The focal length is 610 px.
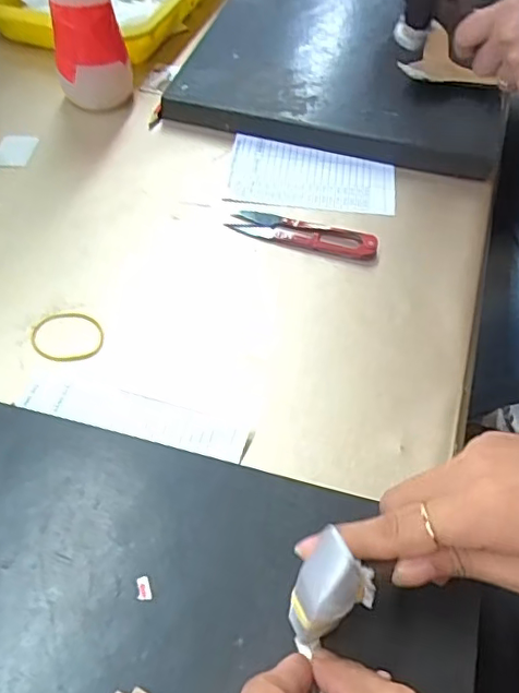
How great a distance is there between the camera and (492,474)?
250mm

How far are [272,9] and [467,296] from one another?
1.314 feet

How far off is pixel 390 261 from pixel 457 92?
0.200 metres

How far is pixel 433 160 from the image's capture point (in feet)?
1.699

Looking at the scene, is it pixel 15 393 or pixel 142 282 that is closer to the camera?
pixel 15 393

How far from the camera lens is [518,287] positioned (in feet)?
1.987

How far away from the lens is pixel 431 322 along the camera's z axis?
430 millimetres

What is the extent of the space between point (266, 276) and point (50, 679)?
11.32 inches

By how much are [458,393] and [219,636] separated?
21.3 cm

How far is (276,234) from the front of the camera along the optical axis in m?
0.475

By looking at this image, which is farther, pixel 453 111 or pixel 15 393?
pixel 453 111

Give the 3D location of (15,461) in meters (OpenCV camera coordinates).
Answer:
(-0.134, 0.063, 0.338)

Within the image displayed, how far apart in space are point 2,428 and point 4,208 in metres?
0.216

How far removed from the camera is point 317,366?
0.405 metres

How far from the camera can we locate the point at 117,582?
0.301 m

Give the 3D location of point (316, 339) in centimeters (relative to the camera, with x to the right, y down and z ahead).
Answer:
(3.9, -0.4, 41.6)

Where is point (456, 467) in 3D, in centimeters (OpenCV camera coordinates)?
(8.7, 5.3, 26.5)

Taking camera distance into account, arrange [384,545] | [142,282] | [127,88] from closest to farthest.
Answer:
[384,545] < [142,282] < [127,88]

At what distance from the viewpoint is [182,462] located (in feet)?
1.116

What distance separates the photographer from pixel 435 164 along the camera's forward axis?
51.9cm

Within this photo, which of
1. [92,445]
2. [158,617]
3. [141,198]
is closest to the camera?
[158,617]

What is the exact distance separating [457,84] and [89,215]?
34.6cm

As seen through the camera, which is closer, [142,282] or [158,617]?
[158,617]
